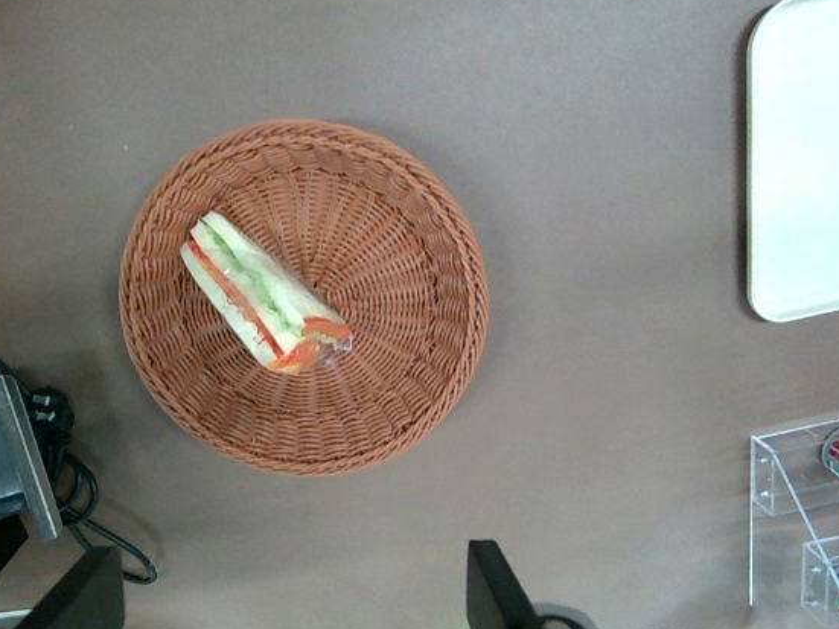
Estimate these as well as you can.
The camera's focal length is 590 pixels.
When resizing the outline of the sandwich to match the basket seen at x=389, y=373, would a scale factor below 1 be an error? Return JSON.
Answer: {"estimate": "yes"}
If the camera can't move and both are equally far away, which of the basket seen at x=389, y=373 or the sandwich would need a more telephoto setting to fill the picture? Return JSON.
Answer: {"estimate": "the sandwich"}
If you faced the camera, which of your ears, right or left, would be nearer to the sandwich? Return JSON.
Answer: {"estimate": "right"}
